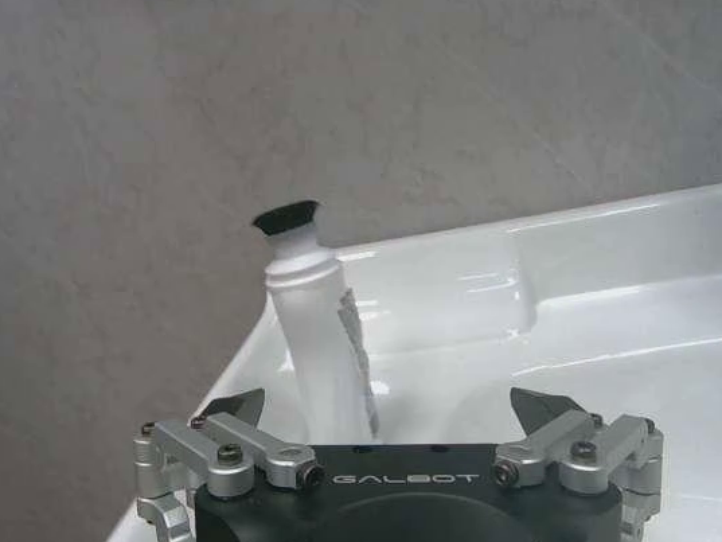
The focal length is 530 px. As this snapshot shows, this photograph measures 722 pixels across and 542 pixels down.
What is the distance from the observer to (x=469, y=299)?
41.2 cm

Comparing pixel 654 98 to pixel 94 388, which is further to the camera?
pixel 94 388

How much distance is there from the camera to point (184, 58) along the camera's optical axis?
43.0 centimetres

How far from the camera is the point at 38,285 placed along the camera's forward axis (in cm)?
51.3

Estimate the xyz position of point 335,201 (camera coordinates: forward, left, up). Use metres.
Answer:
(0.456, 0.022, 0.060)

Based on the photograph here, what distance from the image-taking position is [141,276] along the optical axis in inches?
19.63

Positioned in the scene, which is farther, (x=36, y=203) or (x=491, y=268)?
(x=36, y=203)

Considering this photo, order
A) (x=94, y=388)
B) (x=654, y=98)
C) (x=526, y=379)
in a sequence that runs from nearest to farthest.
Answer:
(x=526, y=379) < (x=654, y=98) < (x=94, y=388)

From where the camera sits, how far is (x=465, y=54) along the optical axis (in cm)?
40.8

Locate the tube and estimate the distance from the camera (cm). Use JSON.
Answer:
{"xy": [320, 338], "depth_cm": 25.7}

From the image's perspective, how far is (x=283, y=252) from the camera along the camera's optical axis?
255mm

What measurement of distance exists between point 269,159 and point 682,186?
337 mm

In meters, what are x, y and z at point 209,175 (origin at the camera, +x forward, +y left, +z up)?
(0.460, 0.132, 0.083)

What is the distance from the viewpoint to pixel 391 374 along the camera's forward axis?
1.217 ft

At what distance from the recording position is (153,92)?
0.442 metres

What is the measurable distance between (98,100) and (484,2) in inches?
12.75

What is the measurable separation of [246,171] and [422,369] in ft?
0.741

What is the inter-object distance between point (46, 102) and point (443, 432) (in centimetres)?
42.4
